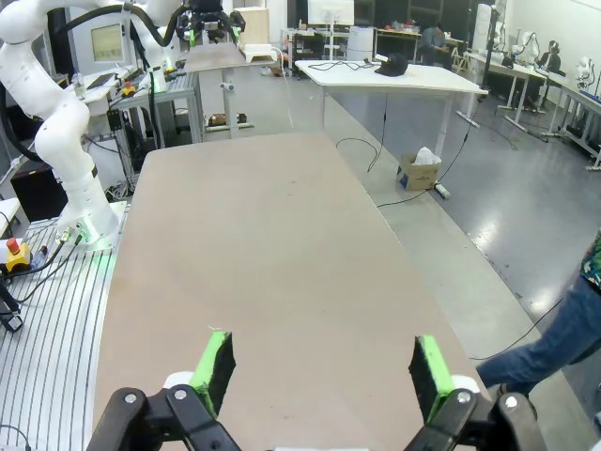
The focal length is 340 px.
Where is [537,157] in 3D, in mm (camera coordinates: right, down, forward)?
(2763, -944, 3184)

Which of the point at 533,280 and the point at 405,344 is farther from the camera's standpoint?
the point at 533,280

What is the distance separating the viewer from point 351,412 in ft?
1.403

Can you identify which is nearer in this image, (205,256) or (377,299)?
(377,299)

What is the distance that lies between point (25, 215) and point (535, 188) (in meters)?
4.583

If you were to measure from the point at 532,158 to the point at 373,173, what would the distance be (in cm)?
219.6

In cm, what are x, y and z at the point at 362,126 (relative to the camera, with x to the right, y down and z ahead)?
(63.0, -116.2, 333.4)

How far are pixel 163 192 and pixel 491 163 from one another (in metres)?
3.159

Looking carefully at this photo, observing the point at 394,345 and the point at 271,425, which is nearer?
the point at 271,425

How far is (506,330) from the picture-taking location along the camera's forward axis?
5.086 feet

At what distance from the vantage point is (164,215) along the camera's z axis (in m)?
0.767

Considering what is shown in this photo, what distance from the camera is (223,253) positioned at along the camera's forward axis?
0.673 metres

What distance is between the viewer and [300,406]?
436 millimetres

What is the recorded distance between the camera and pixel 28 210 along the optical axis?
197.5 cm

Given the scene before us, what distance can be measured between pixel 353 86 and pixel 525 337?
1654 mm

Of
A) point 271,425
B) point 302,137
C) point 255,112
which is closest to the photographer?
point 271,425

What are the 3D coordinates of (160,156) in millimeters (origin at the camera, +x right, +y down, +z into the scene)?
(-456, -264, 1001)

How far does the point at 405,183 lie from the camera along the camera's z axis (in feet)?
7.972

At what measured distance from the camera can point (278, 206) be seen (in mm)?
794

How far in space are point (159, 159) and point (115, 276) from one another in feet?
1.652

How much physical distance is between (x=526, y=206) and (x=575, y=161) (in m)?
1.961

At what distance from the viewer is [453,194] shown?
8.187ft

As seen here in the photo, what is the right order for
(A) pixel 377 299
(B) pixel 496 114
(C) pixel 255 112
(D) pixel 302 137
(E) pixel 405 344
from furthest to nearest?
(B) pixel 496 114 > (C) pixel 255 112 > (D) pixel 302 137 > (A) pixel 377 299 > (E) pixel 405 344
